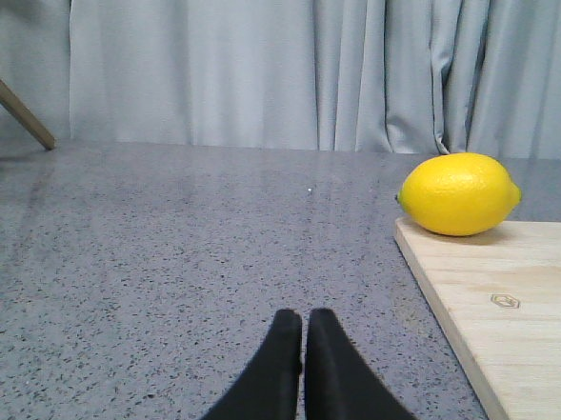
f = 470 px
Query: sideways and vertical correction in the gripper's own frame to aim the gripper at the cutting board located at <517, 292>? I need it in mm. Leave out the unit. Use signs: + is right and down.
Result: (+140, +85)
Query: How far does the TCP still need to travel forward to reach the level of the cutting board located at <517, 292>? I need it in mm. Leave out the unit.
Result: 168
